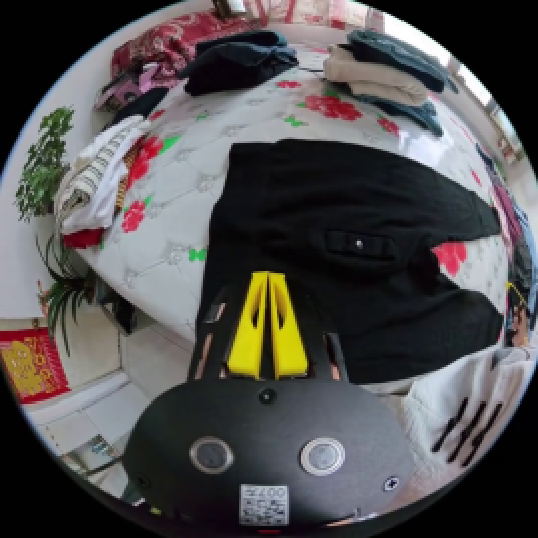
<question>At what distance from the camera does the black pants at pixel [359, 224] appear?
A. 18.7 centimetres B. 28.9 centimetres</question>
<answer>A.</answer>
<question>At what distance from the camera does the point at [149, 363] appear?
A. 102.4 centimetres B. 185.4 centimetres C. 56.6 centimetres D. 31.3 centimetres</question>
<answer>A.</answer>
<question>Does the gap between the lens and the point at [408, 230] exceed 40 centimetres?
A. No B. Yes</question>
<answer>A.</answer>
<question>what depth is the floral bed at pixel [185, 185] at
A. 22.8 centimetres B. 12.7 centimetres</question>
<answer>A.</answer>
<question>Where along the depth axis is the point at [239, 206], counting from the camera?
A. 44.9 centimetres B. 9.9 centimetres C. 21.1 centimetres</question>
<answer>C.</answer>
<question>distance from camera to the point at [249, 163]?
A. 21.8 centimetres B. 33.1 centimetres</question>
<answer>A.</answer>
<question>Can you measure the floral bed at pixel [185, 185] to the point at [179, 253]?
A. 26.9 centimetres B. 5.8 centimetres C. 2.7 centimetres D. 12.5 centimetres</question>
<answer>D.</answer>
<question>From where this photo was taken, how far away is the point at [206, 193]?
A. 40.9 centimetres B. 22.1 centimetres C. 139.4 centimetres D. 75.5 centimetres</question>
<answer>B.</answer>
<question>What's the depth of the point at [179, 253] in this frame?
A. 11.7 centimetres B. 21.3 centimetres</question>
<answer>B.</answer>
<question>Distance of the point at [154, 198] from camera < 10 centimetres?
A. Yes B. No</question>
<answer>B.</answer>
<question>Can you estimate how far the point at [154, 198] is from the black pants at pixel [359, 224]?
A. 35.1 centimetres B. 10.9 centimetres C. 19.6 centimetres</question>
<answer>A.</answer>
